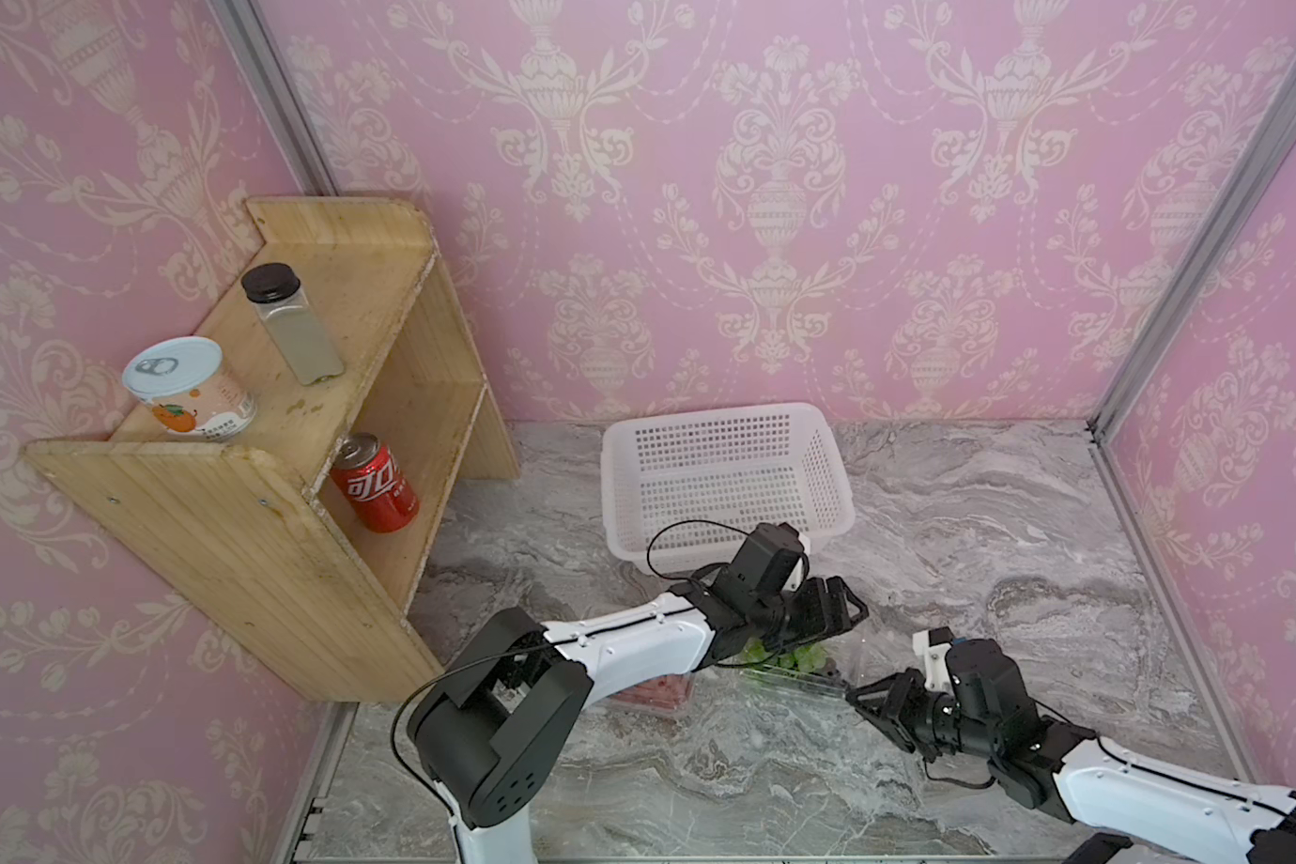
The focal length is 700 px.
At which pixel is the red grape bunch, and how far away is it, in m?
(669, 690), 0.859 m
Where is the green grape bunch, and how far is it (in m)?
(808, 659), 0.894 m
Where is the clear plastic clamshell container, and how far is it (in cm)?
(664, 683), 86.5 cm
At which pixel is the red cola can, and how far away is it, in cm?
(384, 500), 77.3 cm
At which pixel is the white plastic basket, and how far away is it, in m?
(676, 487), 1.137 m
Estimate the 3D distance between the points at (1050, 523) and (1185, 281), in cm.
39.8
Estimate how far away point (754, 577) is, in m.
0.708
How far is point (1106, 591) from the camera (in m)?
1.021
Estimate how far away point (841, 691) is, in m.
0.855
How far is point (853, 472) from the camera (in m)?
1.161
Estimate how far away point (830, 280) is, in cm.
103.9
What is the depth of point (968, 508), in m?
1.119
